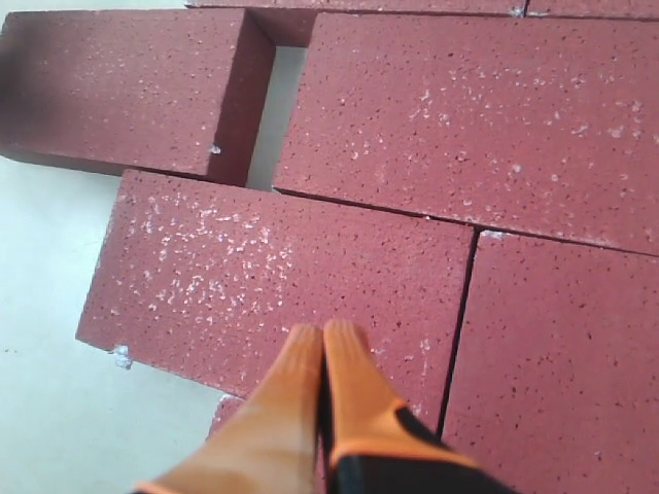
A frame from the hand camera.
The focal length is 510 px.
The straight-line distance between the gripper tips and the speckled brick near (209, 268) is 210mm.
